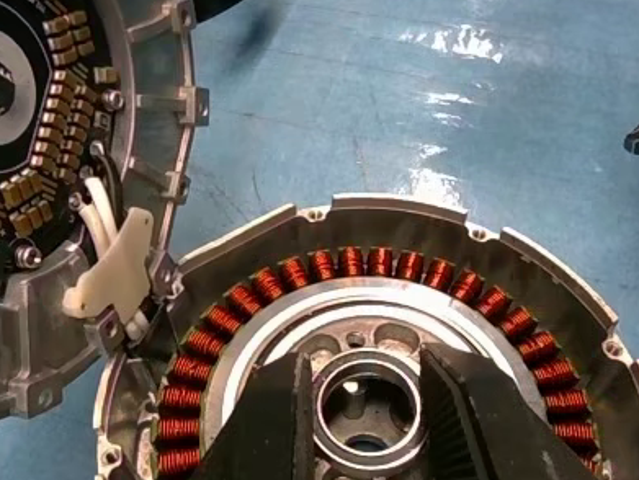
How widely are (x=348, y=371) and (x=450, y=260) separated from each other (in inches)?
1.57

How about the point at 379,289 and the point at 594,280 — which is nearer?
the point at 379,289

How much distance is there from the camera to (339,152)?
7.53 inches

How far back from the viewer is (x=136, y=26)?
4.31 inches

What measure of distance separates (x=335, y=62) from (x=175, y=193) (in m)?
0.115

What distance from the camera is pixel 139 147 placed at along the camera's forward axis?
0.114 metres

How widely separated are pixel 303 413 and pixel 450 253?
0.062 m

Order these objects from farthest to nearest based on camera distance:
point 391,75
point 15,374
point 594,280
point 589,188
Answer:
point 391,75 → point 589,188 → point 594,280 → point 15,374

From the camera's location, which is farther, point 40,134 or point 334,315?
point 334,315

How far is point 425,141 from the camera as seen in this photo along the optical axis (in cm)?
19.6

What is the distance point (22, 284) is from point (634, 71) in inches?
8.15

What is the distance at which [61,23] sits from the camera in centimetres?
9.8

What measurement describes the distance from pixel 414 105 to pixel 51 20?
0.428ft

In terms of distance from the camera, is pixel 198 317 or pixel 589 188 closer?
pixel 198 317

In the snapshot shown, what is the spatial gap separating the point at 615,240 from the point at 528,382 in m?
0.076

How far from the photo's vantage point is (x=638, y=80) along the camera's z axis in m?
0.218

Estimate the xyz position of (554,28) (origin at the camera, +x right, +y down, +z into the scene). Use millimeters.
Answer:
(84, -75, 236)

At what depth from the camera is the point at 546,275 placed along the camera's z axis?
0.125 metres

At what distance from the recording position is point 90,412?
0.136m

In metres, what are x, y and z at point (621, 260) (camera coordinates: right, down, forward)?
(0.078, 0.006, 0.168)

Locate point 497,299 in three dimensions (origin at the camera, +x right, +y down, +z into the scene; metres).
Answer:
(0.035, 0.012, 0.126)

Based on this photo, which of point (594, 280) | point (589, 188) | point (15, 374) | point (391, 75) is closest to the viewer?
point (15, 374)

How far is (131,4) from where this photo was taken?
0.108 meters
